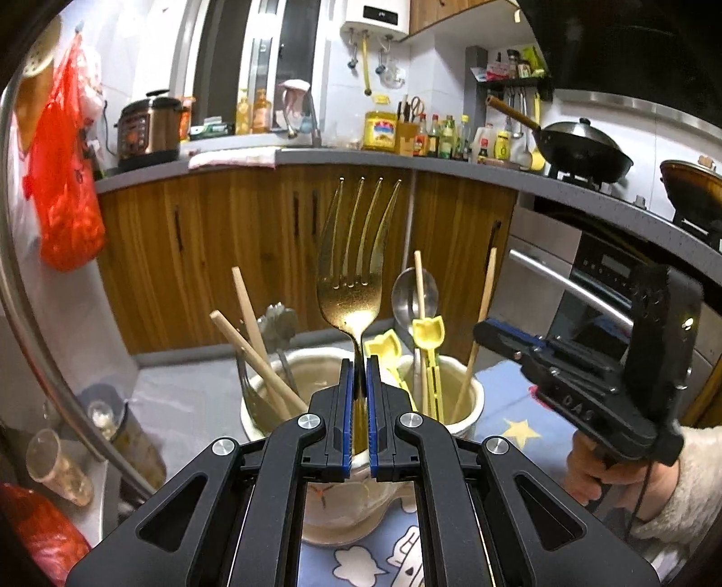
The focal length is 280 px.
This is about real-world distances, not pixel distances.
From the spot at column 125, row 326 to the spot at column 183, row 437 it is 0.486 meters.
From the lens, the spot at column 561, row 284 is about 0.450 meters away.
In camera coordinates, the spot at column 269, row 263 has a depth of 0.917 meters.
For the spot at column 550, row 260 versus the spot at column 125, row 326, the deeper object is the spot at column 125, row 326.
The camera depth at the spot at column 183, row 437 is 0.699 meters.
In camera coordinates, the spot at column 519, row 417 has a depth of 0.288 meters.
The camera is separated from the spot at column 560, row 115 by 0.746 meters.
